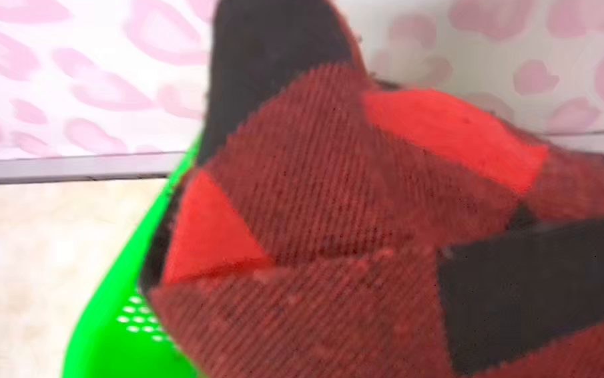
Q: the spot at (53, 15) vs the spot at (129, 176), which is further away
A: the spot at (129, 176)
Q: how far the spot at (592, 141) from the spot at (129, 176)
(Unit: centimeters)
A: ~43.8 cm
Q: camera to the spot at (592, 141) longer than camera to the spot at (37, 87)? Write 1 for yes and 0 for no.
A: 0
